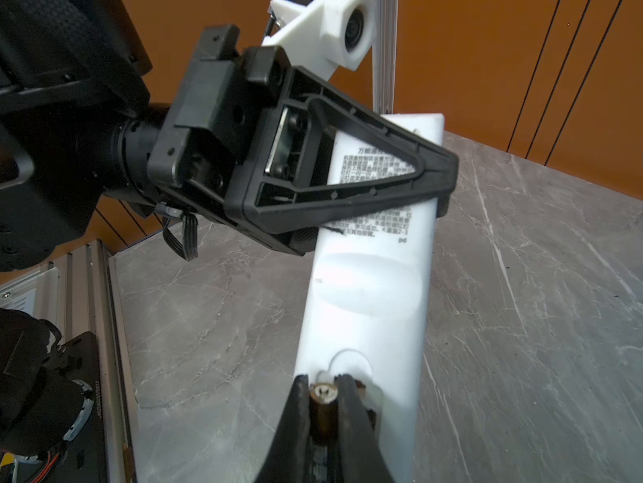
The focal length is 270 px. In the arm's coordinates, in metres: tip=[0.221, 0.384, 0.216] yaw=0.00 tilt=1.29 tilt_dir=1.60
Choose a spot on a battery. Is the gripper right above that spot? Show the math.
Battery: at (324, 411)
Where the gripper would land: (325, 388)
Offset right in the picture ≈ 0.001 m
Offset up in the picture ≈ -0.010 m
Picture right, in the arm's axes = (cos(yaw), sin(yaw)) = (cos(0.00), sin(0.00)) = (1.000, 0.000)
Picture up, in the arm's axes = (-sin(yaw), cos(yaw)) = (0.000, 1.000)
Move = offset right × picture right + offset up × picture up = 0.001 × (1.000, 0.000) + (-0.010) × (0.000, 1.000) = (0.001, -0.010) m
Target = tip + move = (0.221, 0.384) + (0.001, -0.010) = (0.222, 0.374) m
Distance to move = √(0.001² + (-0.010)²) = 0.010 m
Lined up (within 0.02 m)? 0.010 < 0.02, so yes
